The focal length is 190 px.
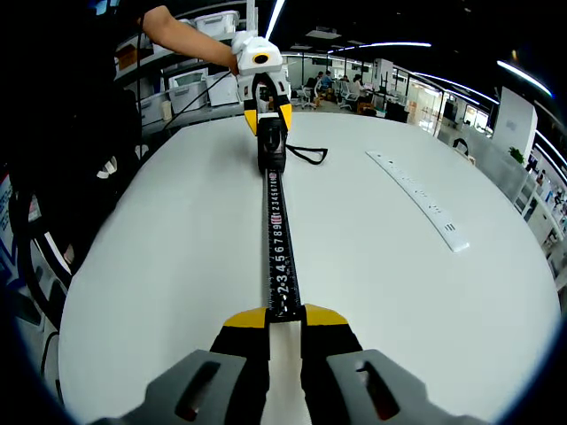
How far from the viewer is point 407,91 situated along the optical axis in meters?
3.790

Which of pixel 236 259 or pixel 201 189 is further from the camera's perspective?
pixel 201 189

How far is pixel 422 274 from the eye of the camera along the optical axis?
0.162 meters

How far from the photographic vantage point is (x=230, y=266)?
0.177m

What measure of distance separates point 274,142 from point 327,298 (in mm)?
221

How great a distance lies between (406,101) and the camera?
377.6cm

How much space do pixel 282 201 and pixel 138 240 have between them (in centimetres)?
20.5

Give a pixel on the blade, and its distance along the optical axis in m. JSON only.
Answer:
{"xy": [278, 248], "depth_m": 0.163}

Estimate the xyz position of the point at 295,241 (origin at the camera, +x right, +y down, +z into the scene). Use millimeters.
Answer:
(9, 25, 201)

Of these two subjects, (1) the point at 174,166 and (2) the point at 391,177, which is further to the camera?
(1) the point at 174,166

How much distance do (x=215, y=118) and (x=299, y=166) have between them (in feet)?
3.706

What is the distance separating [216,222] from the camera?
0.727 ft

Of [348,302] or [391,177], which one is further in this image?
[391,177]

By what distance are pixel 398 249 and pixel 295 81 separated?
6.260 metres

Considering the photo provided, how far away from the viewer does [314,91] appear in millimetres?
4011

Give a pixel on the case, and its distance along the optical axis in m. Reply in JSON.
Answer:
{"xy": [271, 146], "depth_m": 0.265}

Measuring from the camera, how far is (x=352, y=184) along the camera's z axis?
284mm

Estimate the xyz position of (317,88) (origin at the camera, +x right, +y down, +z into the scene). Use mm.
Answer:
(856, -3629, 4306)

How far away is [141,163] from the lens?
0.379 m
